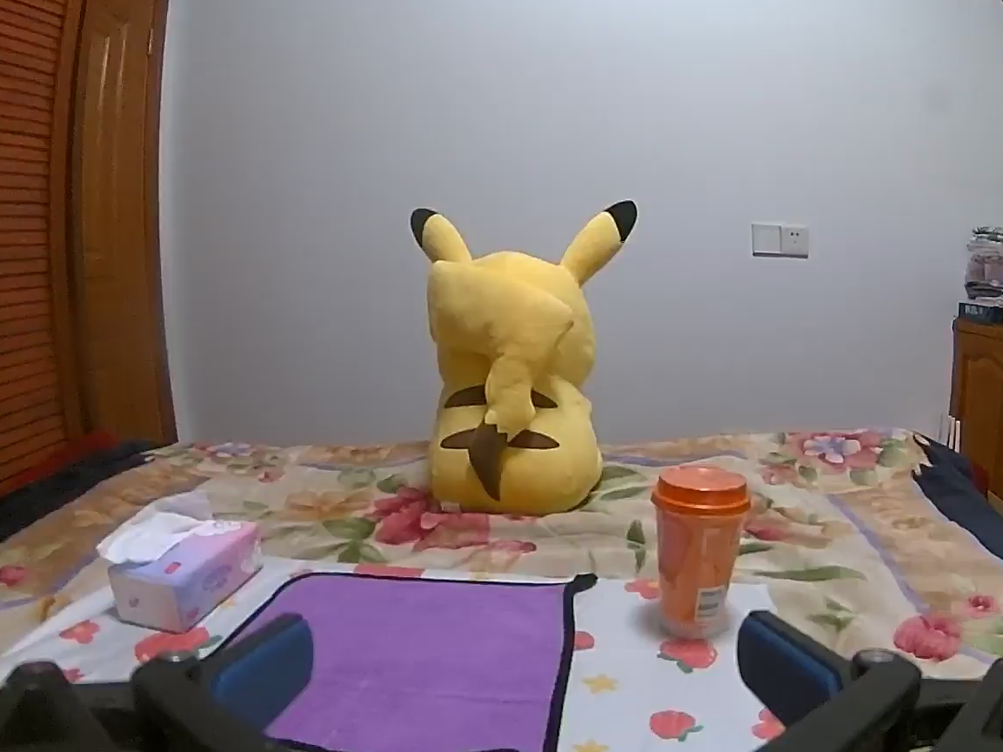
Q1. Measure the straight-line distance from the bed sheet at <852, 549> to the orange cup at <701, 502>. Reply in plain English.
A1. A straight line from the bed sheet at <852, 549> to the orange cup at <701, 502> would be 13.6 inches long.

Q2. i need the depth for the tissue box at <170, 593>
Reply in plain English.
A2. The tissue box at <170, 593> lies at roughly 19.9 inches from the camera.

Q3. how wide the orange cup at <701, 502> is? Reply in plain English.
A3. The estimated width of the orange cup at <701, 502> is 2.6 inches.

Q4. Please, the length of the orange cup at <701, 502>? Reply in plain English.
A4. At its longest, the orange cup at <701, 502> measures roughly 5.7 inches.

Q5. Distance from the tissue box at <170, 593> to the yellow plush toy at <513, 443>? Reply in plain English.
A5. Measured in 3D, the distance from the yellow plush toy at <513, 443> to the tissue box at <170, 593> is 18.3 inches.

